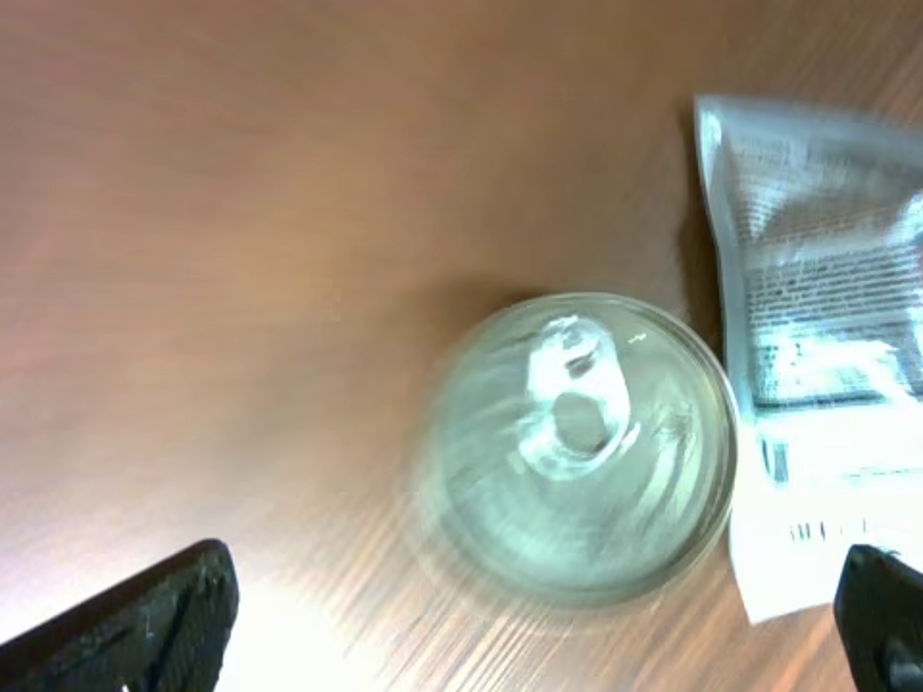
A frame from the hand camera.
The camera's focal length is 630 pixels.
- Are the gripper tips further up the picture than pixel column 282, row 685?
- Yes.
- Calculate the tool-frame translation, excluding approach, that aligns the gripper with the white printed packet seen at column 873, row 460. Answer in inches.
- The sideways and vertical offset from the gripper's axis to the white printed packet seen at column 873, row 460 is 3.6in to the right and 1.0in down.
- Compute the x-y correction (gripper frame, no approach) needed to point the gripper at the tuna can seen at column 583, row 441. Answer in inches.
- In the gripper's frame, pointing the fingers straight at the tuna can seen at column 583, row 441 calls for a shift of 0.5in to the right and 0.9in down.
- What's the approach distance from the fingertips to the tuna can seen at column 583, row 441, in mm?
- The forward offset of the tuna can seen at column 583, row 441 from the gripper's fingertips along the gripper's axis is 69mm.
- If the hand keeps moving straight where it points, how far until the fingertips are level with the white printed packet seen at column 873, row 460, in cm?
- For the fingertips to be even with the white printed packet seen at column 873, row 460, the arm must advance 6.8cm.
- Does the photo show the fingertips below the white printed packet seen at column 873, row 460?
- Yes.
